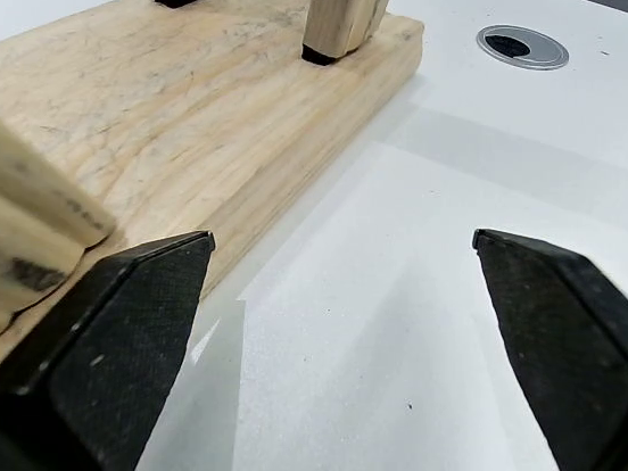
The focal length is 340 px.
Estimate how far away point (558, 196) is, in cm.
14.7
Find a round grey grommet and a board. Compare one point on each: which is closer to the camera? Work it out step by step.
Round grey grommet: at (522, 47), depth: about 22.5 cm
Board: at (188, 115), depth: about 12.6 cm
Depths: 12.6 < 22.5
Answer: board
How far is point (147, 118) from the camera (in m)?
0.123
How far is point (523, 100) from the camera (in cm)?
18.9
